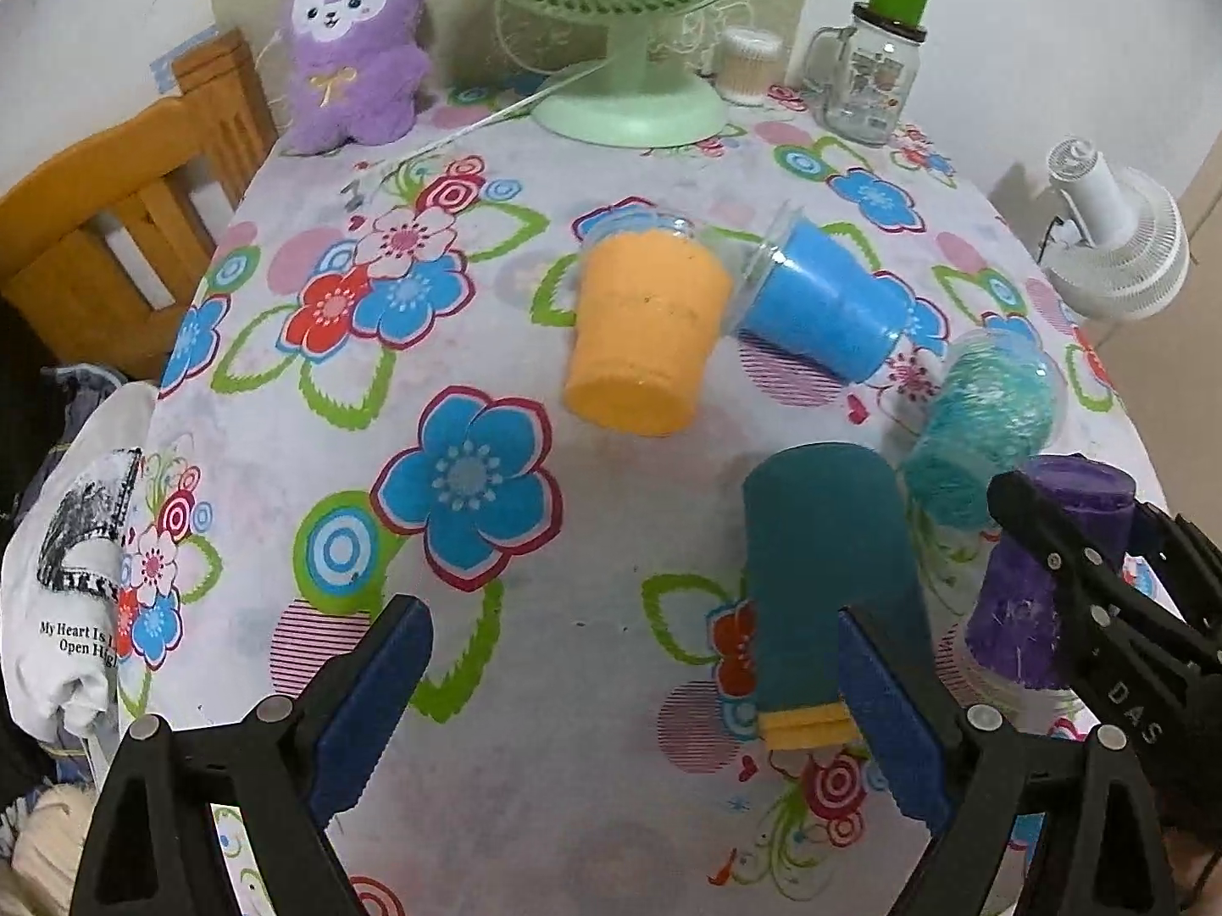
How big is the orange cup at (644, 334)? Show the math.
Physical size ≈ 8.8 cm
Edge pixels: (623, 430), (667, 230)
Size in pixels = √((667 − 623)² + (430 − 230)²) = 205 px
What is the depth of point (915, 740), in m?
0.07
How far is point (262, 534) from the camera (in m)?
0.20
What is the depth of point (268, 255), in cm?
28.8
